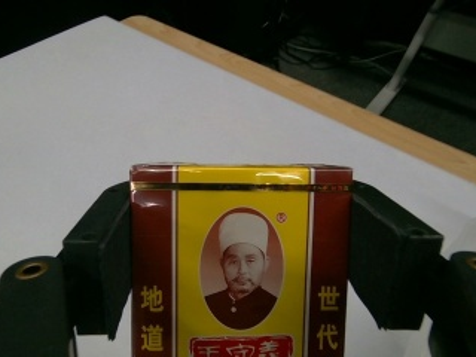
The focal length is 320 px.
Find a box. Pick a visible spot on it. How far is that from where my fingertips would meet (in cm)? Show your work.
Where the fingertips would meet: pixel (234, 197), depth: about 11.2 cm
Box: pixel (241, 226), depth: about 8.3 cm
Forward = object depth - fingertip depth = 8.3 - 11.2 = -2.9 cm
Right of the fingertips: about -0.1 cm
Down from the fingertips: about 0.6 cm
Total distance = sqrt(forward^2 + right^2 + down^2) = sqrt((-2.9)^2 + (-0.1)^2 + 0.6^2) = 3.0 cm
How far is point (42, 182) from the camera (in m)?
0.297
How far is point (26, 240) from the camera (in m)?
0.259
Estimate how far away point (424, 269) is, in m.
0.067
